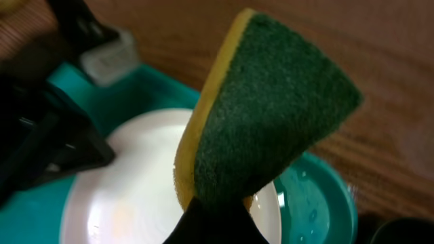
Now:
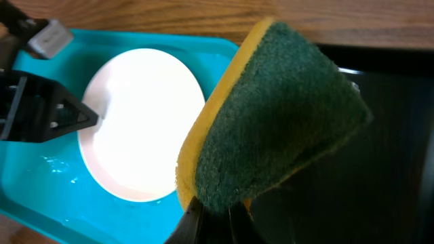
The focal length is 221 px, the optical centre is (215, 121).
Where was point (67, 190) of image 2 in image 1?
out of view
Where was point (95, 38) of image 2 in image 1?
[147, 76]
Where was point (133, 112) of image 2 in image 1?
[155, 194]
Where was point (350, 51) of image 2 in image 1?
out of view
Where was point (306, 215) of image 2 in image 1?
out of view
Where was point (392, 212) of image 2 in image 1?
out of view
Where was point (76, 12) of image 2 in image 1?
[136, 35]
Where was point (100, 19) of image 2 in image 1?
[161, 55]
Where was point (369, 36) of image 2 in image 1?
out of view
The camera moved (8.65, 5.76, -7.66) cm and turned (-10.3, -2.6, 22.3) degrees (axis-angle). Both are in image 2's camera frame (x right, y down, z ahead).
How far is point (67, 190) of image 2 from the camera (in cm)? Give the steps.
Match in image 1: out of view, so can't triangulate
Estimated depth ~ 32.8 cm
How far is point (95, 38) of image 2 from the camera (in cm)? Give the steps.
Match in image 1: (147, 76)
Lens distortion: small
With the camera's turn undone = (147, 76) rotated by (10.3, 2.6, -22.3) degrees = (135, 63)
Parallax in x = 135 - 95 = 40 px
Pixels from centre = 135 - 215 = -80 px
Depth = (focal length * move right - pixels from centre * move ahead) / parallax = (221 * 8.65 - (-80) * (-7.66)) / 40 = (1911.65 - 612.8) / 40 = 1298.85 / 40 = 32.5 cm
